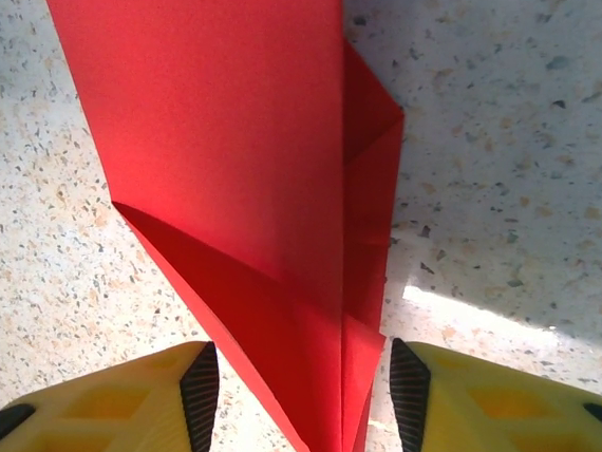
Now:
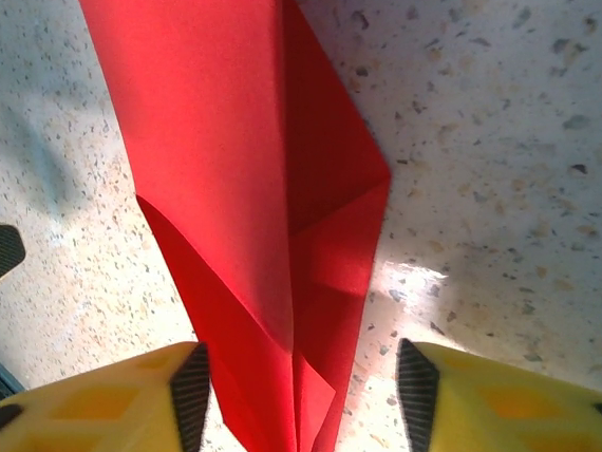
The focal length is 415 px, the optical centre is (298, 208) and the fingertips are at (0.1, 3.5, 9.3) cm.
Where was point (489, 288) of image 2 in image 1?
[477, 223]
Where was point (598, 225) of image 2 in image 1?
[574, 154]
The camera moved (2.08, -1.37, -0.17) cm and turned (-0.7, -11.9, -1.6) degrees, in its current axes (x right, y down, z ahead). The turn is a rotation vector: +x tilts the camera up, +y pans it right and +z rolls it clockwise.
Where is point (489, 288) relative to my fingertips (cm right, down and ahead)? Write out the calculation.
Same point in image 1: (477, 223)
Lens distortion: small
With the camera's turn undone = (477, 223) rotated by (0.7, 11.9, 1.6) degrees = (590, 226)
Disparity in x = 590 - 489 = 101 px
Pixels from centre = 590 - 298 = 292 px
Depth = (focal length · move right - pixels from centre · move ahead) / disparity = (415 · 2.08 - 292 · (-0.17)) / 101 = (863.2 - (-49.64)) / 101 = 912.84 / 101 = 9.0 cm
Right of the camera = (x - centre x) · depth / focal length = (489 - 298) · 9.0 / 415 = 4.1 cm
Down from the camera = (y - centre y) · depth / focal length = (288 - 208) · 9.0 / 415 = 1.7 cm
Offset = (right, down, depth) - fingertips = (4.1, 1.7, 9.0) - (0.1, 3.5, 9.3) = (4.0, -1.8, -0.3) cm
Between the fingers? maybe
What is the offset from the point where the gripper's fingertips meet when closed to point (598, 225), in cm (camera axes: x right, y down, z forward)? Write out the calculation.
Same point in image 1: (574, 154)
Lens distortion: small
With the camera's turn undone = (574, 154) rotated by (0.7, 11.9, 1.6) degrees = (723, 149)
Disparity in x = 723 - 598 = 125 px
Pixels from centre = 723 - 298 = 425 px
Depth = (focal length · move right - pixels from centre · move ahead) / disparity = (415 · 2.08 - 425 · (-0.17)) / 125 = (863.2 - (-72.25)) / 125 = 935.45 / 125 = 7.5 cm
Right of the camera = (x - centre x) · depth / focal length = (598 - 298) · 7.5 / 415 = 5.4 cm
Down from the camera = (y - centre y) · depth / focal length = (225 - 208) · 7.5 / 415 = 0.3 cm
Offset = (right, down, depth) - fingertips = (5.4, 0.3, 7.5) - (0.1, 3.5, 9.3) = (5.3, -3.2, -1.8) cm
Between the fingers? no
